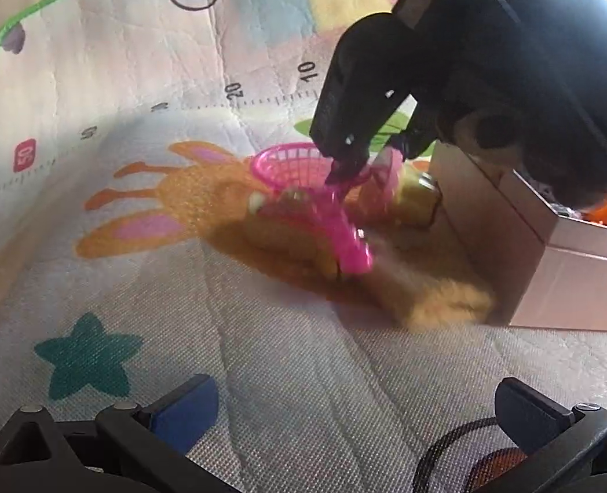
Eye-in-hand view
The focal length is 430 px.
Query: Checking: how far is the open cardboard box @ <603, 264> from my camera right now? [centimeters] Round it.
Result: Roughly 19 cm.
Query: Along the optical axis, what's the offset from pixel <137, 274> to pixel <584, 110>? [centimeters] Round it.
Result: Roughly -6 cm.
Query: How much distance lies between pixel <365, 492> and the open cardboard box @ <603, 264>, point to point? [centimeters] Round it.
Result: Roughly 17 cm.
